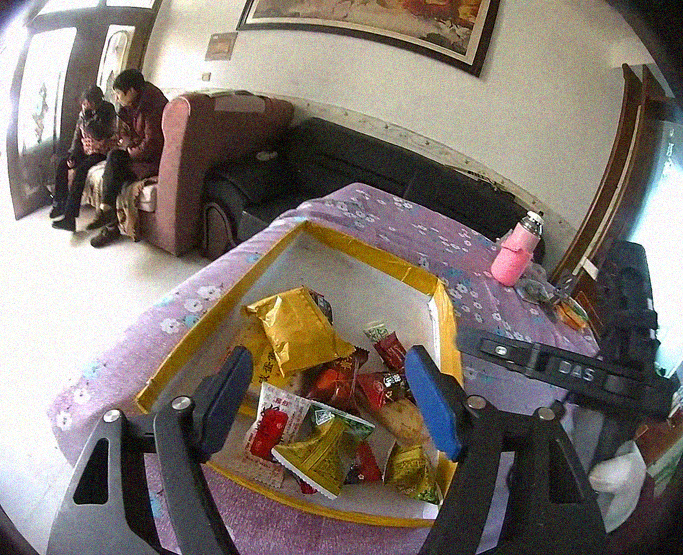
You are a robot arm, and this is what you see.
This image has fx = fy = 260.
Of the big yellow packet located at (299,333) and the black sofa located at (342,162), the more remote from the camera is the black sofa.
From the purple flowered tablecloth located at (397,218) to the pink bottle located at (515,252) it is 30 centimeters.
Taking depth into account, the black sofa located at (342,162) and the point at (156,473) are 167 centimeters apart.
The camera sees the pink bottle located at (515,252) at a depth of 49 centimeters.
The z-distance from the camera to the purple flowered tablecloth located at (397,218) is 63 centimeters.
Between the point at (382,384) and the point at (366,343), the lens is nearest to the point at (382,384).
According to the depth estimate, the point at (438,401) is 7 centimeters from the camera.
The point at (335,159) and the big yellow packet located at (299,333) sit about 155 centimeters from each other.
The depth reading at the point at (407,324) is 32 centimeters.
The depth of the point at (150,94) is 97 centimeters.
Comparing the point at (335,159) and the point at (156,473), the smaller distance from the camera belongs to the point at (156,473).
